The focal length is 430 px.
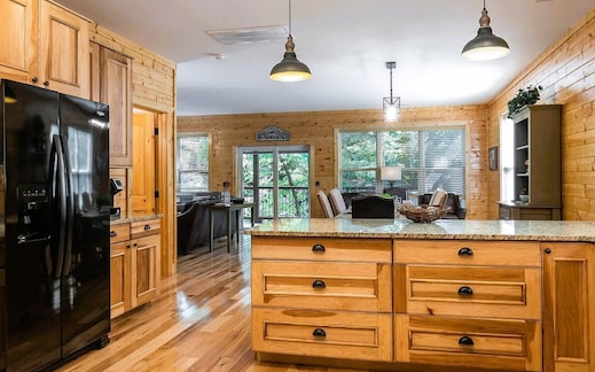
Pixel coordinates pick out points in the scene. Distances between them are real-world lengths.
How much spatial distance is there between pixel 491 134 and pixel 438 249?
638 centimetres

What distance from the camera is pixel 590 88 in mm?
3603

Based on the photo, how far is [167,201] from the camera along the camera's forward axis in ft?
16.7

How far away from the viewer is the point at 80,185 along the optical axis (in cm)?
279

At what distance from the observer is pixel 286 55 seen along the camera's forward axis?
3.07 metres

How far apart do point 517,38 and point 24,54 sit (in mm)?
4286

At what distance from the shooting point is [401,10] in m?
3.60

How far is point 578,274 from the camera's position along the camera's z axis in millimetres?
2284

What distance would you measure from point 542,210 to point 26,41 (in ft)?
15.0

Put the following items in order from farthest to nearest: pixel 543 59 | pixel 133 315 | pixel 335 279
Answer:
pixel 543 59, pixel 133 315, pixel 335 279

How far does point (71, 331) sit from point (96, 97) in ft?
6.38

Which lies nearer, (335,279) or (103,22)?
(335,279)

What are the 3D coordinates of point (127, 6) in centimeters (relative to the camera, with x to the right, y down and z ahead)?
(-139, -147, 353)

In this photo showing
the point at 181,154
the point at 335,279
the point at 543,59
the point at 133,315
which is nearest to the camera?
the point at 335,279

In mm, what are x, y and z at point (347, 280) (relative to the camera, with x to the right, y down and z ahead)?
(300, 560, 2576)

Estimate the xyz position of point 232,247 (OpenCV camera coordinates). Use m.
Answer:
(-1.06, 1.00, 7.10)

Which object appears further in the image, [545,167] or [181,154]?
[181,154]

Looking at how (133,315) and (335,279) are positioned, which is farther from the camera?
(133,315)

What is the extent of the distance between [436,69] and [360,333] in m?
4.11

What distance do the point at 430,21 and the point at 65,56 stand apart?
2974 millimetres

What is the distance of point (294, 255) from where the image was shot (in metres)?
2.64

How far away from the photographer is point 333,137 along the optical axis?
901cm

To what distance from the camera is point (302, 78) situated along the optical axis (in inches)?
123
